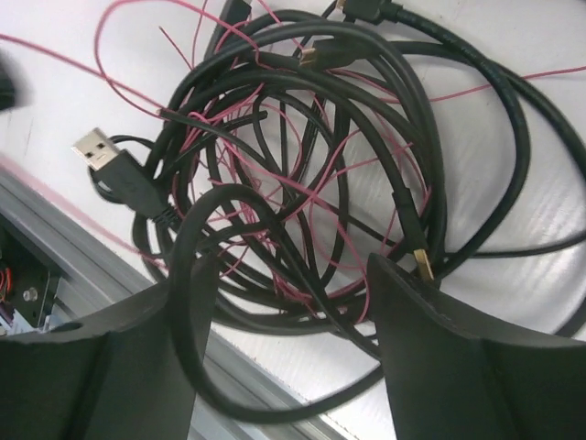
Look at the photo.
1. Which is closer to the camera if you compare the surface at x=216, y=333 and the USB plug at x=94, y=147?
the USB plug at x=94, y=147
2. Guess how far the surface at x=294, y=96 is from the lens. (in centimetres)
around 21cm
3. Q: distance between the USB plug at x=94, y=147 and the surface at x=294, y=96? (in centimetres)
around 11cm
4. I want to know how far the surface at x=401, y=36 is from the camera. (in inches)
around 7in
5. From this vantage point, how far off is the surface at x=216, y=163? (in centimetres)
around 20cm
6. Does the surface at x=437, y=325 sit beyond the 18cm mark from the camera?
no
